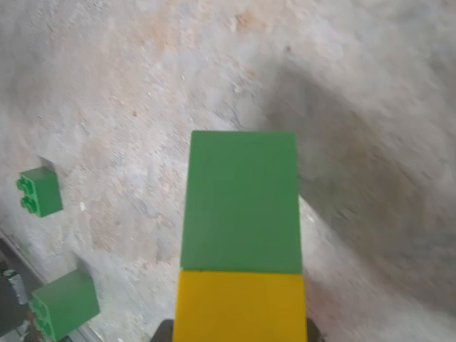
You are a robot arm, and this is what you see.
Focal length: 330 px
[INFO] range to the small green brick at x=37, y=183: 27.1 cm
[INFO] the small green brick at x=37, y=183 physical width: 3.2 cm
